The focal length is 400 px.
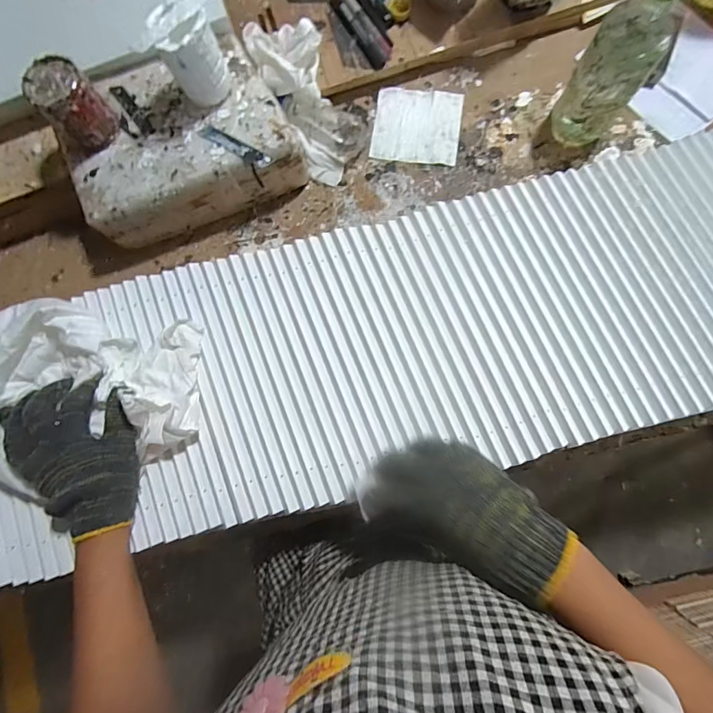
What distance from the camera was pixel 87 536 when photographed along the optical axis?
368mm

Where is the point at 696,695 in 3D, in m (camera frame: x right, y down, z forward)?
(0.228, 0.227, 0.270)

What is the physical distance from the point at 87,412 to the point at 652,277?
60.7cm

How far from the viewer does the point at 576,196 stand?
0.465 metres

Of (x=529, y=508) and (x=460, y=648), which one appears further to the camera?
(x=529, y=508)

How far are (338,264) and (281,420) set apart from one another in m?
0.186

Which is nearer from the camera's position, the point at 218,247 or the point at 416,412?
the point at 416,412

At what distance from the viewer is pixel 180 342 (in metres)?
0.437

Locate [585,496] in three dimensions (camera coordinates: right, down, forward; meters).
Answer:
(0.718, 0.440, 1.260)

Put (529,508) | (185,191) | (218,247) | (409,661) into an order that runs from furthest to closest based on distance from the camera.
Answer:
(218,247) > (185,191) > (529,508) > (409,661)

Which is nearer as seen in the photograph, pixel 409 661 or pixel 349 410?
pixel 409 661

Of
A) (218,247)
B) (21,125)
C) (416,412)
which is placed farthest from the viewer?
(21,125)

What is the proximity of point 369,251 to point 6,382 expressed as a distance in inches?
15.77

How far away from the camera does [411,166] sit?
1.964ft

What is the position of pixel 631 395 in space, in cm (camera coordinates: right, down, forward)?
(28.1, 4.0, 41.1)

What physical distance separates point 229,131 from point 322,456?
0.422 m

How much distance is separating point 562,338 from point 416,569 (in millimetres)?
279

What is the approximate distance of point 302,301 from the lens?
0.456 meters

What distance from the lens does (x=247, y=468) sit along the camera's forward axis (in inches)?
16.53

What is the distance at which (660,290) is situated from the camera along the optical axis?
1.432 ft

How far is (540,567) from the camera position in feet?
0.940

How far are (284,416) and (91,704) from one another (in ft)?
0.901

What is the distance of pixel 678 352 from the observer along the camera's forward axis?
42.0 centimetres
